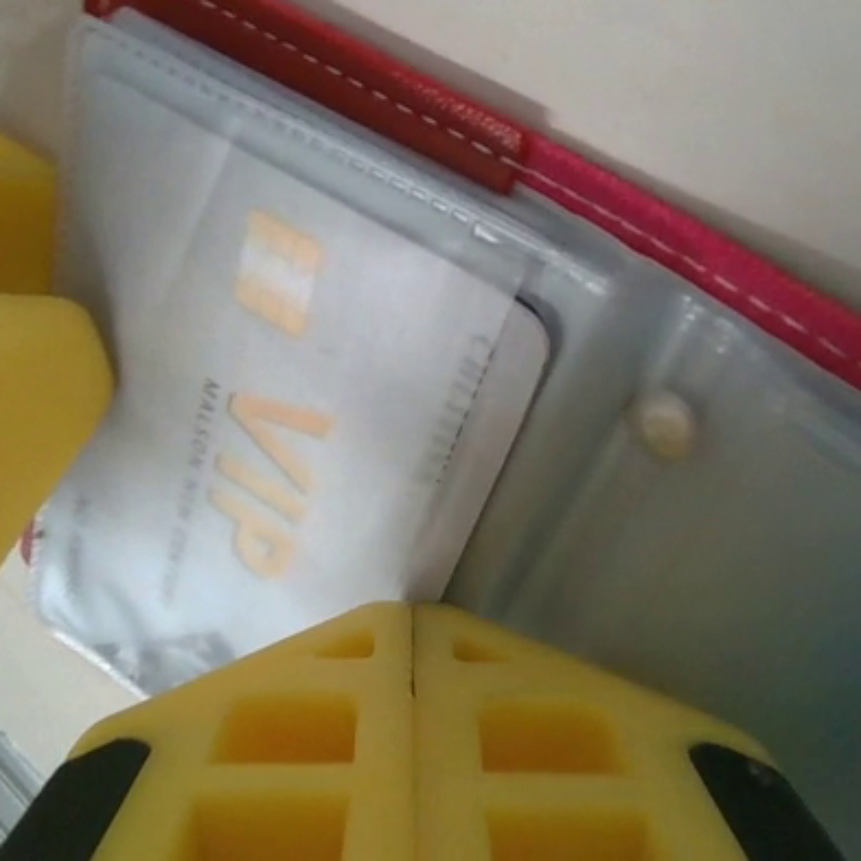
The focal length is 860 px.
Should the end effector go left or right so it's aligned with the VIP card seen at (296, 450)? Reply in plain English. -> In this image, the VIP card seen at (296, 450) sits on the gripper's left.
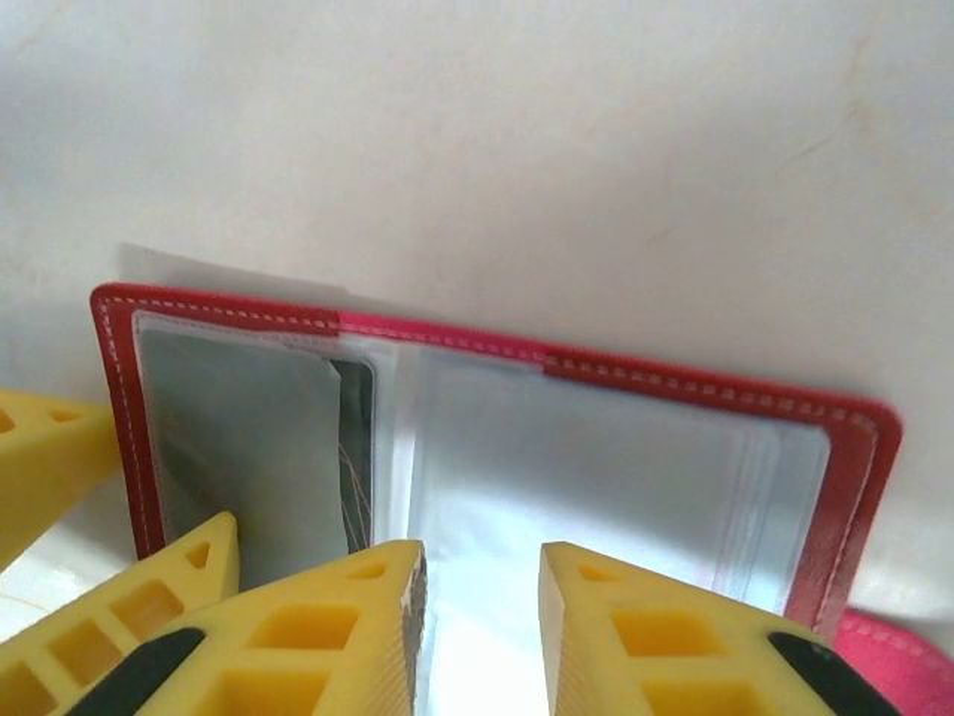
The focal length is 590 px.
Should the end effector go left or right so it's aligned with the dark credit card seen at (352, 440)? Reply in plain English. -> In this image, the dark credit card seen at (352, 440) sits on the gripper's left.
